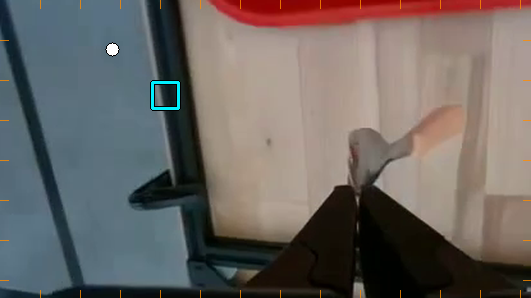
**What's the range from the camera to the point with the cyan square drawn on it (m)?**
0.37 meters

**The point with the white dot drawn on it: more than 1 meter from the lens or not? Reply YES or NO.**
YES

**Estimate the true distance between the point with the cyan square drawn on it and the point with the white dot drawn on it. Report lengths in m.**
1.25 meters

